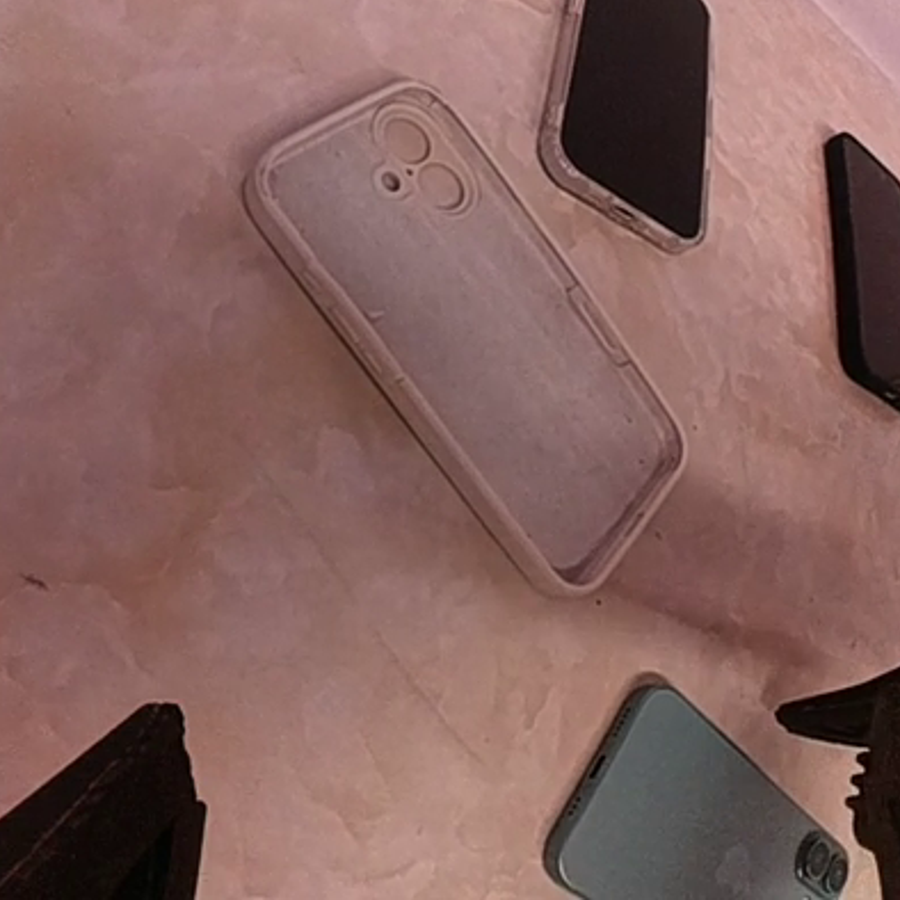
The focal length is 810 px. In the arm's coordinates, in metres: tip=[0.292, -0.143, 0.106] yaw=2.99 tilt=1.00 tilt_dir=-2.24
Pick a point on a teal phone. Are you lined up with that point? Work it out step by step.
Teal phone: pixel (672, 814)
Where the gripper would land, going straight down: (267, 700)
Error right in the picture ≈ 0.127 m
Error up in the picture ≈ -0.043 m
Picture right, in the arm's axes = (cos(yaw), sin(yaw)) = (cos(2.99), sin(2.99)) = (-0.989, 0.151)
Picture up, in the arm's axes = (-sin(yaw), cos(yaw)) = (-0.151, -0.989)
Move = error right · picture right + error up · picture up = 0.127 · (-0.989, 0.151) + (-0.043) · (-0.151, -0.989) = (-0.119, 0.062) m
Target = tip + move = (0.292, -0.143) + (-0.119, 0.062) = (0.173, -0.081) m
Length of the move = √((-0.119)² + 0.062²) = 0.134 m
Lined up (within 0.02 m)? 0.134 ≥ 0.02, so no
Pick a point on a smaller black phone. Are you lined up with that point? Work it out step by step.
Smaller black phone: pixel (876, 259)
Where the gripper would land, going straight down: (267, 700)
Error right in the picture ≈ 0.291 m
Error up in the picture ≈ 0.193 m
Picture right, in the arm's axes = (cos(yaw), sin(yaw)) = (cos(2.99), sin(2.99)) = (-0.989, 0.151)
Picture up, in the arm's axes = (-sin(yaw), cos(yaw)) = (-0.151, -0.989)
Move = error right · picture right + error up · picture up = 0.291 · (-0.989, 0.151) + 0.193 · (-0.151, -0.989) = (-0.317, -0.147) m
Target = tip + move = (0.292, -0.143) + (-0.317, -0.147) = (-0.025, -0.290) m
Length of the move = √((-0.317)² + (-0.147)²) = 0.349 m
Lined up (within 0.02 m)? 0.349 ≥ 0.02, so no
